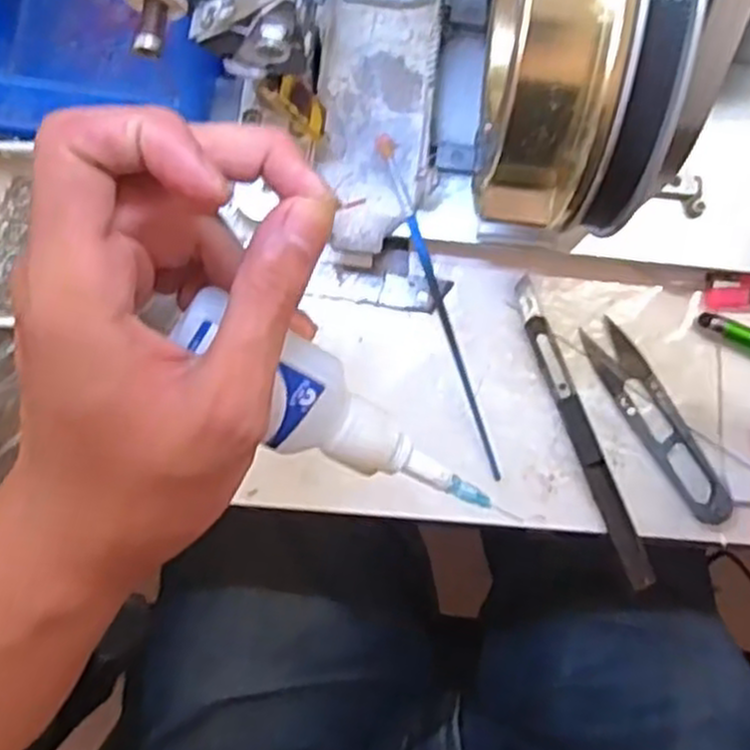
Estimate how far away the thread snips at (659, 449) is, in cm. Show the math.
Edge pixels: (604, 318), (730, 517)
Real span parallel to the image plane ≈ 11.0 cm
Span in the image = sqrt((730 - 604)^2 + (517 - 318)^2) = 236 px
Focal length ≈ 790 px
Depth = focal length * real span / span in the image = 790 * 11.0 / 236 = 36.8 cm
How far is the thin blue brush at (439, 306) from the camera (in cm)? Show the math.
Edge pixels: (380, 134), (491, 474)
Real span parallel to the image plane ≈ 16.4 cm
Span in the image = sqrt((491 - 380)^2 + (474 - 134)^2) = 358 px
Depth = focal length * real span / span in the image = 790 * 16.4 / 358 = 36.2 cm
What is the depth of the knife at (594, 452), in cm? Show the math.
Edge pixels: (517, 284), (647, 590)
Real span parallel to the image plane ≈ 15.3 cm
Span in the image = sqrt((647 - 517)^2 + (590 - 284)^2) = 332 px
Depth = focal length * real span / span in the image = 790 * 15.3 / 332 = 36.4 cm
